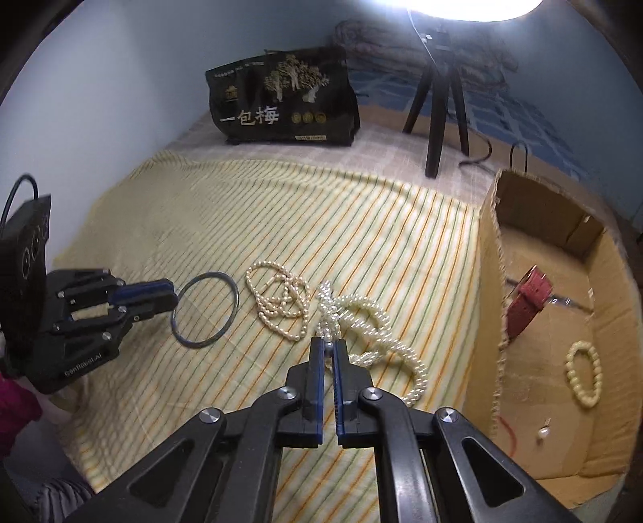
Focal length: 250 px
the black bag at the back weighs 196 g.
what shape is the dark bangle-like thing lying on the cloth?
it's a thin round ring.

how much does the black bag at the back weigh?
196 g

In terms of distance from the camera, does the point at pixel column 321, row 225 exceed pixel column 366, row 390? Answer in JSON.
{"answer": true}

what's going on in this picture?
a gripper is positioned over a striped cloth with beaded necklaces and a dark ring on it, with an open cardboard box of jewelry on the right, a black bag at the back and another robot gripper on the left.

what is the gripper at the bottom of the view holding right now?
nothing, its jaws are empty

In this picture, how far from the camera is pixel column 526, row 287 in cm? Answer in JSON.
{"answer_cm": 11.1}

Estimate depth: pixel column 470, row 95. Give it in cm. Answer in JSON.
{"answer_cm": 57.0}

